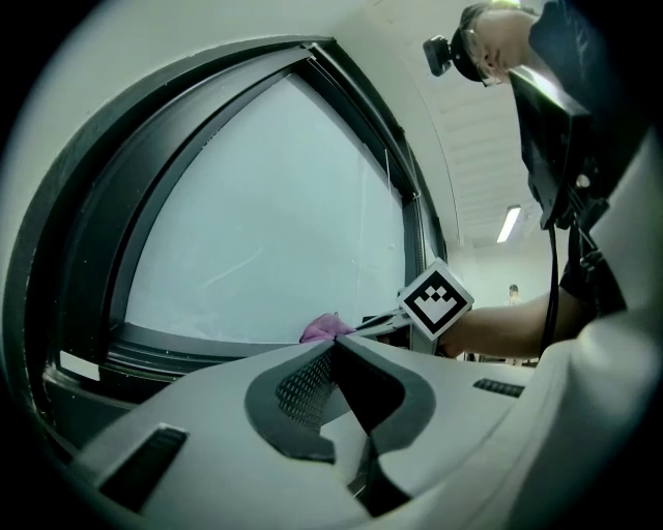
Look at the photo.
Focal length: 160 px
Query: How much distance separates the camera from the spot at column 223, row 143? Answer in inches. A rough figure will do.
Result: 7in or so.
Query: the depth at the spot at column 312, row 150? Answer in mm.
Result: 324mm from the camera.
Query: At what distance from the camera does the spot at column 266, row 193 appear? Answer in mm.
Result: Estimated at 234mm.
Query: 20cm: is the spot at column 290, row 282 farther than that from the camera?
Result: Yes.
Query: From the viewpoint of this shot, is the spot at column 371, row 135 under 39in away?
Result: Yes.
